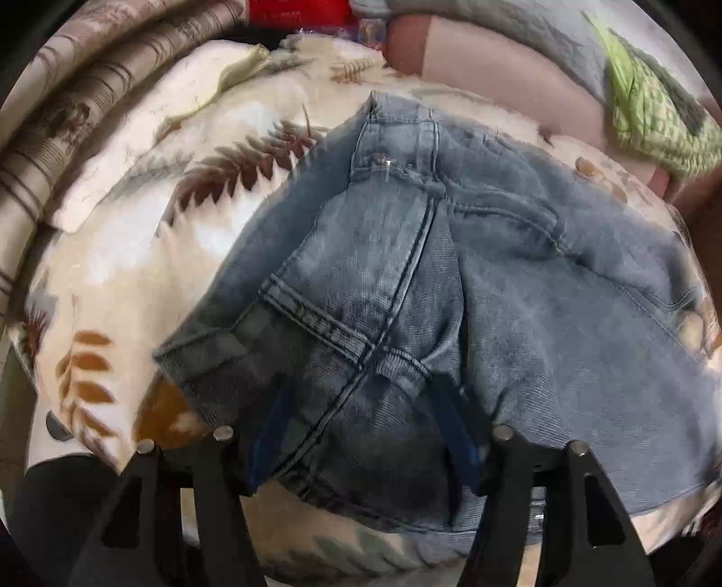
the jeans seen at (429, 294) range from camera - 0.12 m
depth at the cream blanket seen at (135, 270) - 0.14 m
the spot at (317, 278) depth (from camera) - 0.12 m
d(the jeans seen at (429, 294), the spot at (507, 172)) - 0.14 m
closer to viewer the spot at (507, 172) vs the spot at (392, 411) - The spot at (392, 411)
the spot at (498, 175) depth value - 0.17 m
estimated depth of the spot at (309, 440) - 0.10 m
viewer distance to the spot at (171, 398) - 0.11 m
